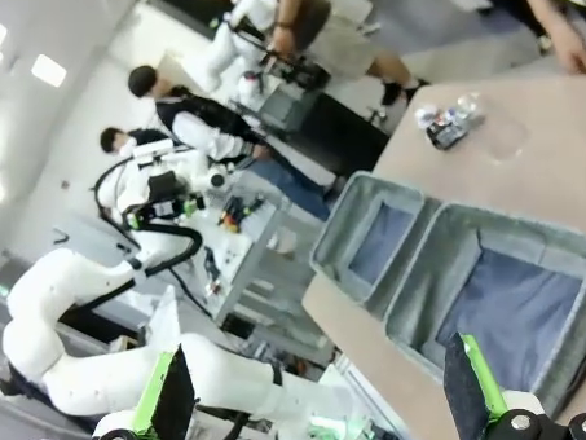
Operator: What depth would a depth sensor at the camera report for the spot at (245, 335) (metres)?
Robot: 2.27
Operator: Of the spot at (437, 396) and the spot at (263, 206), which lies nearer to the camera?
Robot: spot at (437, 396)
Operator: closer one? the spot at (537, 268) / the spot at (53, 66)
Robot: spot at (537, 268)
